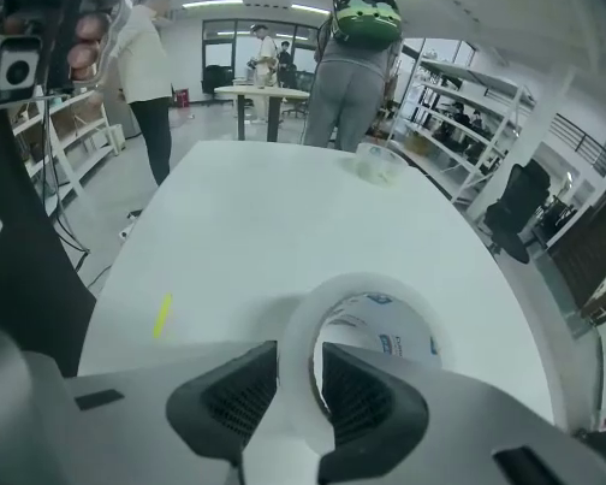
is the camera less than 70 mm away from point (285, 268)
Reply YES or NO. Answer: NO
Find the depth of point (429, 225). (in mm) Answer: Point (429, 225) sits about 243 mm away.
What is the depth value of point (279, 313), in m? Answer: About 0.132 m from the camera.
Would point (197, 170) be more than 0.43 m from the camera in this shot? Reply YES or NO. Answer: NO
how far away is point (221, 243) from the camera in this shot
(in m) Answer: Point (221, 243) sits about 0.168 m away.
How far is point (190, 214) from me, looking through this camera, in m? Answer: Depth: 0.187 m.
